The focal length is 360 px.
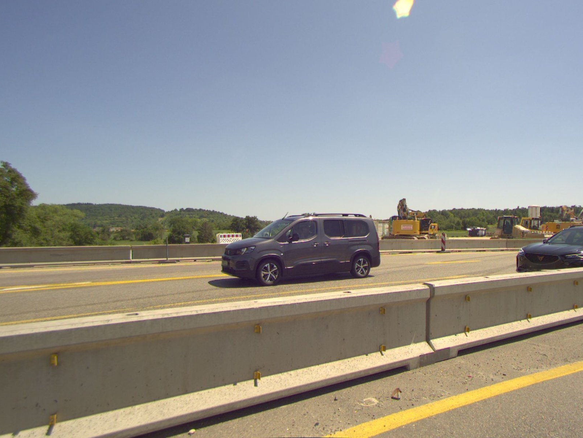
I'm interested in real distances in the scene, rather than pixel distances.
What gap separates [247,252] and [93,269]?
704cm

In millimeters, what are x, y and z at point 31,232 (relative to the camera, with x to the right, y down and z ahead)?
(-32471, 1610, 46813)

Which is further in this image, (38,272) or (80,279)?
(38,272)

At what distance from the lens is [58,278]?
10.1m

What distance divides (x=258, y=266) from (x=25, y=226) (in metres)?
52.1

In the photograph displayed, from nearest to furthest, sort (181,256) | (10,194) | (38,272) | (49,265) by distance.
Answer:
(38,272), (49,265), (181,256), (10,194)

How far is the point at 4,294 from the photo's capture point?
7976 millimetres

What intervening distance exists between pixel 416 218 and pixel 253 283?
112 feet

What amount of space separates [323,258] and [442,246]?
14796 mm

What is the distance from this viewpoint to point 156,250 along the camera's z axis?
17296 mm

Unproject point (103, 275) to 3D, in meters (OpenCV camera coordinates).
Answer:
(-5.44, 1.57, 10.70)

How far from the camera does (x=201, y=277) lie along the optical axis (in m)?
10.1

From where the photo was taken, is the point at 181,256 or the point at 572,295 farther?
the point at 181,256

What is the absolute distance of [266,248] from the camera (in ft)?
30.3

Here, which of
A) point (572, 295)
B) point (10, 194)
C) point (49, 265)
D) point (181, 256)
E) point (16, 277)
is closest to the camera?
point (572, 295)

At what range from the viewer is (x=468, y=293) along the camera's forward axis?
13.9ft

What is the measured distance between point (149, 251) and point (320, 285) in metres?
11.4

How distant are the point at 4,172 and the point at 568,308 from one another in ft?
189

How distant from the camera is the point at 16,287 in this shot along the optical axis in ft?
28.8

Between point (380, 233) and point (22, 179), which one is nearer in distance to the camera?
point (380, 233)

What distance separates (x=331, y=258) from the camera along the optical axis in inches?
402

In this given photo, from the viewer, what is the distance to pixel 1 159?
47273mm

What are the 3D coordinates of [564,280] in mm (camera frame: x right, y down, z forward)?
(4255, 920, 5351)
